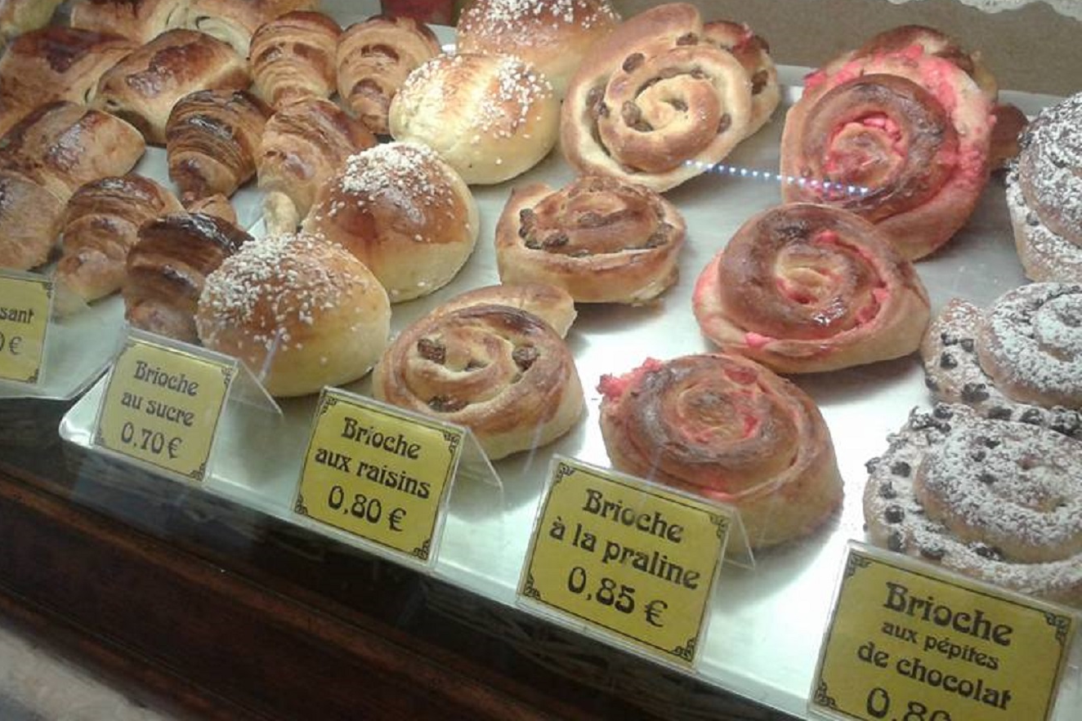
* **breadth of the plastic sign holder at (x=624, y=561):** 7.8 cm
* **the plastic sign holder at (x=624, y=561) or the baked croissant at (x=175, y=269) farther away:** the baked croissant
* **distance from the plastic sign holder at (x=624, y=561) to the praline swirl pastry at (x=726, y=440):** 9.1 cm
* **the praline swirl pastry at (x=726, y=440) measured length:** 11.5 cm
